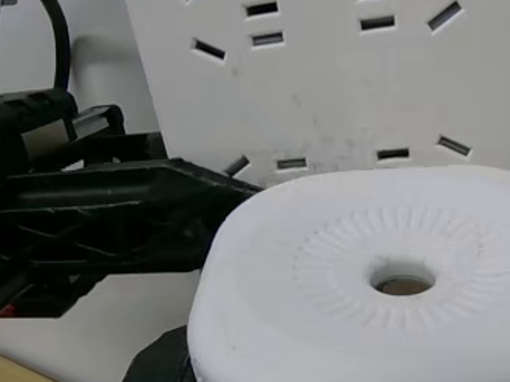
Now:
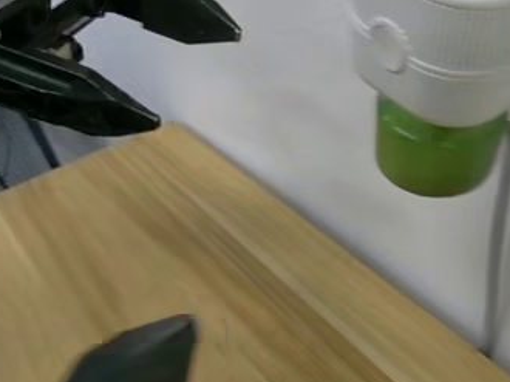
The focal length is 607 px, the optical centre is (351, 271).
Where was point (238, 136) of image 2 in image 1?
[25, 338]
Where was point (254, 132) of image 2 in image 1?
[41, 332]
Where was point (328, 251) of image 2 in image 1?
out of view
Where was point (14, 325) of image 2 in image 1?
out of view
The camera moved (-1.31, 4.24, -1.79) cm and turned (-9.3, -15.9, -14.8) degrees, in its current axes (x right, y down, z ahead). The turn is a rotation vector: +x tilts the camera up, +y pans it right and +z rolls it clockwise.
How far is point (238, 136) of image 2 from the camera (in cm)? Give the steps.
Match in image 1: (25, 338)
Lens distortion: small
With the camera's turn undone = (25, 338) rotated by (9.3, 15.9, 14.8) degrees = (222, 181)
Shift in y = 181 - 136 = 45 px
Pixels from centre = 181 - 271 = -90 px
Depth = (focal length × move down - pixels from centre × move ahead) / shift = (607 × 4.24 - (-90) × (-1.79)) / 45 = (2573.68 - 161.1) / 45 = 2412.58 / 45 = 53.6 cm
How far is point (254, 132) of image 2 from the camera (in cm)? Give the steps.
Match in image 1: (41, 332)
Lens distortion: small
With the camera's turn undone = (41, 332) rotated by (9.3, 15.9, 14.8) degrees = (236, 179)
Shift in y = 179 - 132 = 47 px
Pixels from centre = 179 - 271 = -92 px
Depth = (focal length × move down - pixels from centre × move ahead) / shift = (607 × 4.24 - (-92) × (-1.79)) / 47 = (2573.68 - 164.68) / 47 = 2409 / 47 = 51.3 cm
